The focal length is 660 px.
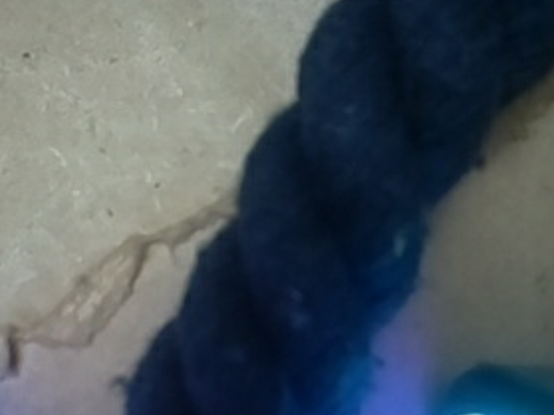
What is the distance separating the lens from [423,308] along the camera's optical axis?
68mm

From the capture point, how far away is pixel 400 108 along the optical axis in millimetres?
51

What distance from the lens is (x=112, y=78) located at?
68 millimetres

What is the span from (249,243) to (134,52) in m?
0.028

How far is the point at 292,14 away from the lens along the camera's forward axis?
69 mm

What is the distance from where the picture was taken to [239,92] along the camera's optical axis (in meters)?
0.068

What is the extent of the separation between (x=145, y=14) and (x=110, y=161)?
16 millimetres

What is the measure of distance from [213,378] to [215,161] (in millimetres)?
25

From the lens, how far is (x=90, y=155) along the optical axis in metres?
0.067

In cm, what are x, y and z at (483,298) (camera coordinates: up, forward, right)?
(-0.9, 6.9, 2.0)

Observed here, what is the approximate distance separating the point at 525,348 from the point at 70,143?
0.050 meters

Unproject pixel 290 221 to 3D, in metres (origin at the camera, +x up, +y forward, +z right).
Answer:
(-0.001, 0.051, 0.001)

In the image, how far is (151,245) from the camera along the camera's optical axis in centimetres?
6.6

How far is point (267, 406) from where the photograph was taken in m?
0.050

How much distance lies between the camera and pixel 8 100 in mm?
66

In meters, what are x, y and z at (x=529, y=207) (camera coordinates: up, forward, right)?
(0.000, 0.069, 0.025)
